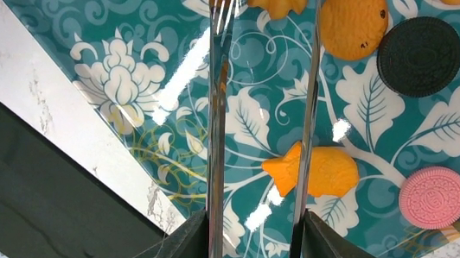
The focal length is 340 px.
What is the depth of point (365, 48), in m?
0.203
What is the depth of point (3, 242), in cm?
29.1
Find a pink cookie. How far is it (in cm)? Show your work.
Pixel: (434, 197)
Edges: (434, 166), (434, 229)
Apparent span = 229 − 166 = 63 px
Real span ≈ 4.4 cm
Distance = focal length × real span ÷ apparent span = 340 × 4.4 ÷ 63 = 23.7 cm
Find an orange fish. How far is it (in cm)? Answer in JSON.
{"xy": [334, 171], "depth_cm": 21.6}
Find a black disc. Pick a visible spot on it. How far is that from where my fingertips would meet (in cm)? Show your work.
Where the fingertips would meet: at (254, 218), depth ≈ 14.9 cm
Black disc: at (420, 50), depth ≈ 19.4 cm
Forward = object depth − fingertip depth = 19.4 − 14.9 = 4.5 cm
Right of the fingertips ≈ 9.6 cm
Down from the fingertips ≈ -9.1 cm
Straight-line distance = √(forward² + right² + down²) = √(4.5² + 9.6² + (-9.1)²) = 14.0 cm
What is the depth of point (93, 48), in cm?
23.2
